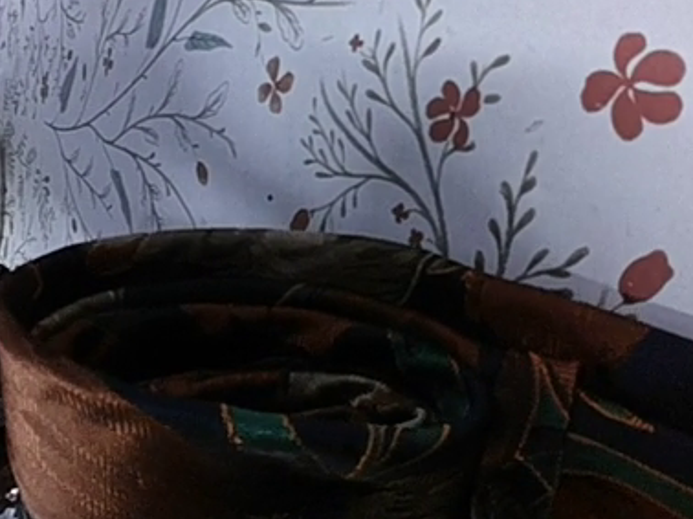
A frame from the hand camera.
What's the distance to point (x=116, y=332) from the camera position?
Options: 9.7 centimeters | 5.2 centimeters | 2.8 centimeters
9.7 centimeters
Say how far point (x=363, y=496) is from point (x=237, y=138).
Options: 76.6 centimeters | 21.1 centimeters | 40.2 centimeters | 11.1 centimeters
11.1 centimeters
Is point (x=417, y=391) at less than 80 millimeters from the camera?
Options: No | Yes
No
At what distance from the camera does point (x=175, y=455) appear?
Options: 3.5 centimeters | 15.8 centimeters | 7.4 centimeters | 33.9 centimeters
7.4 centimeters
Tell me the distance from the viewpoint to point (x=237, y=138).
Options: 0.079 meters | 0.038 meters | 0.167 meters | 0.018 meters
0.167 meters
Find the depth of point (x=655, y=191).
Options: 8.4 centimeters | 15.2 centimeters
8.4 centimeters
